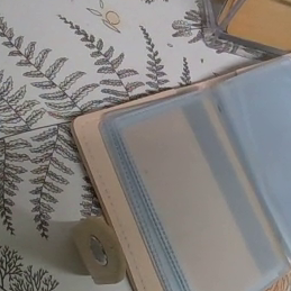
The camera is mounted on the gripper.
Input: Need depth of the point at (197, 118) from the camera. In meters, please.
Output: About 0.207 m.
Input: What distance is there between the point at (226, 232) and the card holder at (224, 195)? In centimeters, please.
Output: About 1.7 cm.
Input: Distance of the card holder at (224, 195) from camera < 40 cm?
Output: Yes.
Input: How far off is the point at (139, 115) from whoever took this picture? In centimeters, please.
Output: About 18.9 cm.
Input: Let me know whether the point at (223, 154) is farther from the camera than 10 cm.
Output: Yes.
